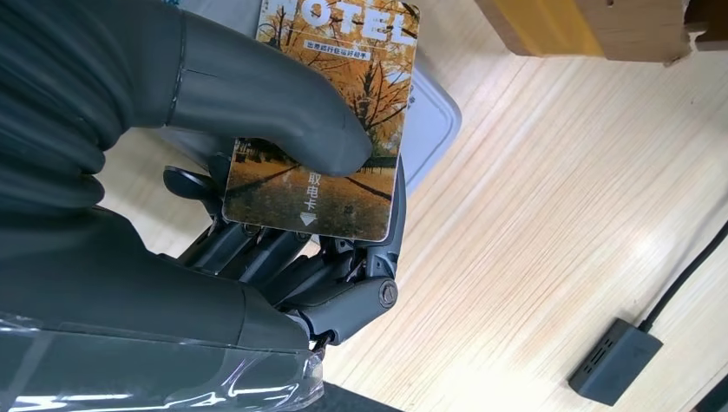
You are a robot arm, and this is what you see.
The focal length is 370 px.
Quick one: depth of the spot at 437,277, in centimetres? Tell me briefly.
Answer: It's roughly 25.2 cm from the lens.
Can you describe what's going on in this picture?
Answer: A dark robotic hand is holding a hotel key card decorated with autumn trees above a light wood-grain table. Behind the card is a flat grey object with rounded corners. A piece of brown cardboard sits at the top right, and a small black box with a cable lies at the lower right.
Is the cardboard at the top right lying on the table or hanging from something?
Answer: Lying on the table
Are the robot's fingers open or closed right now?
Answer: Closed around a card
